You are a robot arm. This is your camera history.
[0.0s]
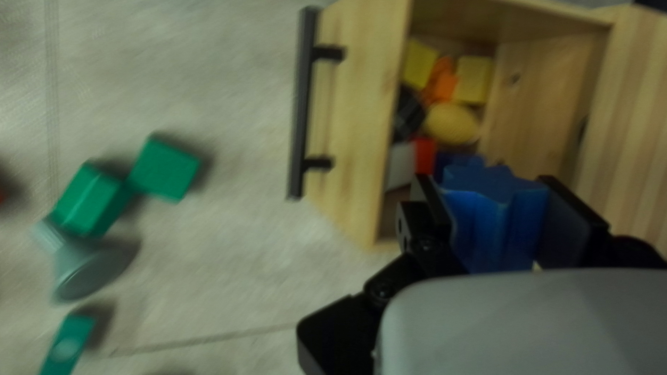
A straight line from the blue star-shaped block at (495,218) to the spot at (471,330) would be 7.3 cm long.
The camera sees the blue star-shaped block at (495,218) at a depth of 13.3 cm.
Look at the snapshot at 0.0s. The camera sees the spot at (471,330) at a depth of 7.0 cm.
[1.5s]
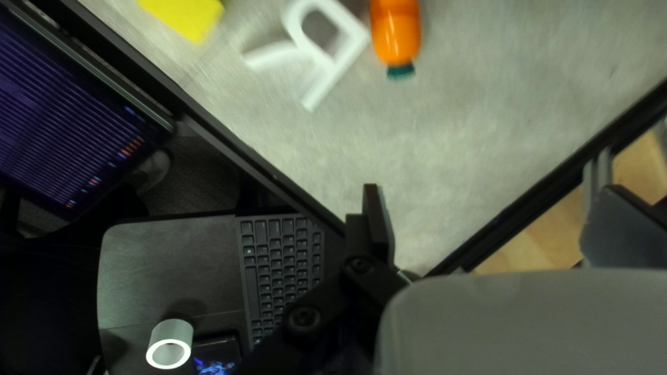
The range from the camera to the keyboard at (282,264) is 56.2 cm.
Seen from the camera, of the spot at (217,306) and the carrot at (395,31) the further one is the spot at (217,306).
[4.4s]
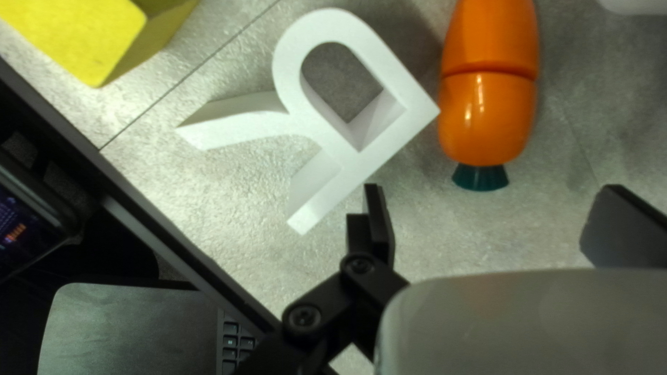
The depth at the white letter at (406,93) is 11.6 cm.
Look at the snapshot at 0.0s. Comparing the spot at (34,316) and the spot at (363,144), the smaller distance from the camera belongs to the spot at (363,144).
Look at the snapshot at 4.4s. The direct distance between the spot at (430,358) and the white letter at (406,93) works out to 7.8 cm.
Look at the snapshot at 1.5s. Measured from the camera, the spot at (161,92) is 26.4 cm away.
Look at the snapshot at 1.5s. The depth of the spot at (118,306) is 55.9 cm.
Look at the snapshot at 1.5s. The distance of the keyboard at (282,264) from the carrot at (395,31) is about 40.1 cm.
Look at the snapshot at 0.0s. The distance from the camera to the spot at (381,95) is 20.9 cm.
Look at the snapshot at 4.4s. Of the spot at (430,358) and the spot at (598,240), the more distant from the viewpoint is the spot at (598,240).
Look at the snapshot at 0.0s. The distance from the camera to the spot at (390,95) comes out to 20.6 cm.
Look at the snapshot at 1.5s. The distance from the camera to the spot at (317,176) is 32.2 cm.
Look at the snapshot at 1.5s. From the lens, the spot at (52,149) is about 29.3 cm away.
